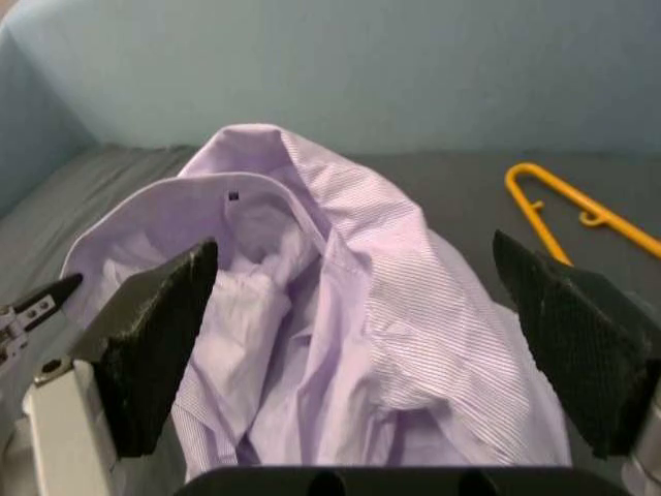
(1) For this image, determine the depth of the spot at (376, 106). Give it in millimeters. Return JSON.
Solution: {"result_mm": 640}
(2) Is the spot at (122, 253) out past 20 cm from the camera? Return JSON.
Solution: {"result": true}
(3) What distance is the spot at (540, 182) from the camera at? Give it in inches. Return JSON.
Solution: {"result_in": 18.5}
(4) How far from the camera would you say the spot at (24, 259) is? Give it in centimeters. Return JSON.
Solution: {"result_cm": 78.7}
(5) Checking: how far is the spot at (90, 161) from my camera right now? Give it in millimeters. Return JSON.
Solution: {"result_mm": 1103}
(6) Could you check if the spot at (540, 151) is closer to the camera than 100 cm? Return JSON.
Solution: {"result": true}
